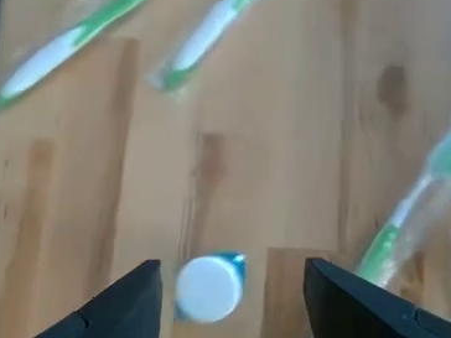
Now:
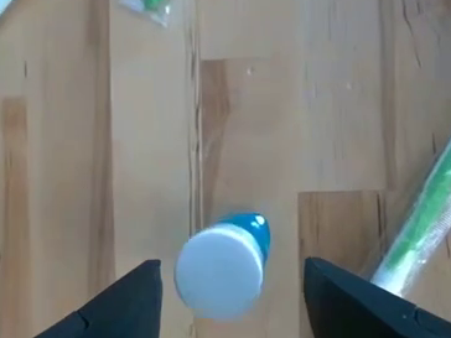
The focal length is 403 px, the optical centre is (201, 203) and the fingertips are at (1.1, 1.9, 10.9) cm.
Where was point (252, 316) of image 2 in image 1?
out of view
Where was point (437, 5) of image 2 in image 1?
[386, 117]
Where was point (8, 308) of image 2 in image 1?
[5, 320]
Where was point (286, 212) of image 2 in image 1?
[258, 259]
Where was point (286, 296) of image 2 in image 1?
[251, 330]
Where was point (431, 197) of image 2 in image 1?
[371, 261]
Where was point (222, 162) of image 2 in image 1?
[209, 217]
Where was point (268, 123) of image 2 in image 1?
[250, 189]
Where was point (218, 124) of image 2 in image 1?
[211, 186]
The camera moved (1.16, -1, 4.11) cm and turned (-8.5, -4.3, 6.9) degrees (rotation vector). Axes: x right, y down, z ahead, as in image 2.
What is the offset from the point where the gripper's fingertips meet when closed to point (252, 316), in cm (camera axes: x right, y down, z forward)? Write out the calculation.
Same point in image 1: out of view, so can't triangulate
Depth ≈ 18.9 cm
Right of the camera = (x - centre x) · depth / focal length = (252 - 201) · 18.9 / 403 = 2.4 cm
Down from the camera = (y - centre y) · depth / focal length = (316 - 203) · 18.9 / 403 = 5.3 cm
From the fingertips = (right, down, depth) - fingertips = (2.4, 5.3, 18.9) - (1.1, 1.9, 10.9) = (1.3, 3.4, 8.0) cm
If I closed now, would that point be between the fingertips? no
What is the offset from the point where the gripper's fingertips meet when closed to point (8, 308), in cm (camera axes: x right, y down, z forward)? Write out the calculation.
Same point in image 1: (5, 320)
Lens distortion: small
Corrected for the turn = (5, 320) rotated by (8.5, 4.3, -6.9) degrees = (58, 274)
Disparity in x = 58 - 8 = 50 px
Pixels from centre = 58 - 201 = -143 px
Depth = (focal length · move right - pixels from centre · move ahead) / disparity = (403 · 1.16 - (-143) · 4.11) / 50 = (467.48 - (-587.73)) / 50 = 1055.21 / 50 = 21.1 cm
Right of the camera ≈ -10.3 cm
Down from the camera ≈ 5.6 cm
From the fingertips = (right, down, depth) - fingertips = (-10.3, 5.6, 21.1) - (1.1, 1.9, 10.9) = (-11.4, 3.7, 10.2) cm
If I closed now, would that point be between the fingertips? no
